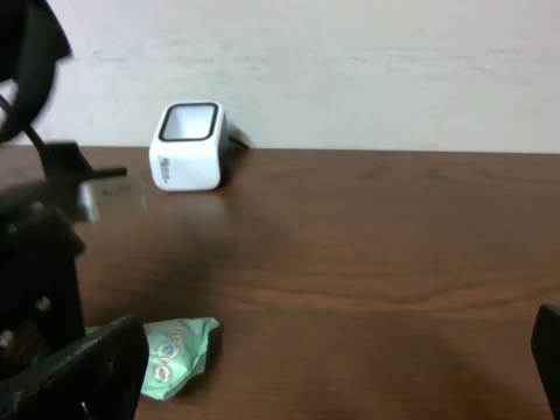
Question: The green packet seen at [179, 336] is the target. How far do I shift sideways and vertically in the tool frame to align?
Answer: left: 0.105 m, down: 0.114 m

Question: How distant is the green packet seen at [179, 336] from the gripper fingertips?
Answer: 0.198 m

